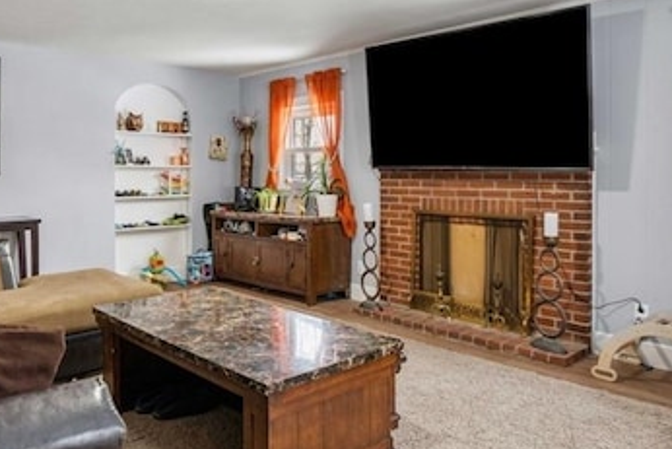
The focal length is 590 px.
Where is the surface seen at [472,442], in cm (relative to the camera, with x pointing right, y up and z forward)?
(56, -90, 257)

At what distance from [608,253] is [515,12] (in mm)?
1741

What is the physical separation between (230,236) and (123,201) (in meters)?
1.13

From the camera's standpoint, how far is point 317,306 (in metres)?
5.08

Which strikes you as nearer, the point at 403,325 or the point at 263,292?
the point at 403,325

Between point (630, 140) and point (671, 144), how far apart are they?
223 mm

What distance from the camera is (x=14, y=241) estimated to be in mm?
4675

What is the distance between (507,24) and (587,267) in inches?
65.5

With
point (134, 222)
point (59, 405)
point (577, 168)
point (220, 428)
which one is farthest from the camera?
point (134, 222)

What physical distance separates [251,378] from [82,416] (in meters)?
0.86

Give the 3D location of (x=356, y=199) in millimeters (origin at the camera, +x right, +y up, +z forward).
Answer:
(166, 242, 5395)

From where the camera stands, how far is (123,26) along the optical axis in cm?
422

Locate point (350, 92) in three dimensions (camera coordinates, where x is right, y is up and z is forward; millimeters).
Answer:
(115, 1214, 5311)

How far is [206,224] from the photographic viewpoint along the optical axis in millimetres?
6249

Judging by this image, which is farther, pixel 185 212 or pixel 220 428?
pixel 185 212

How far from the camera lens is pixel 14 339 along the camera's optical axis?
1.18 meters

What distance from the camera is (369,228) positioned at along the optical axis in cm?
511

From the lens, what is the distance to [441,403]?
2993 mm

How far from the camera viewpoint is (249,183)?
6349 mm

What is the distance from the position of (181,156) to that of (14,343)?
204 inches

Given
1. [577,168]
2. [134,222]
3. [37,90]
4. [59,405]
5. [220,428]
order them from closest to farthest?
[59,405]
[220,428]
[577,168]
[37,90]
[134,222]

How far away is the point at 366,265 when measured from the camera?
527 centimetres

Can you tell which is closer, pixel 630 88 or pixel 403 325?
pixel 630 88
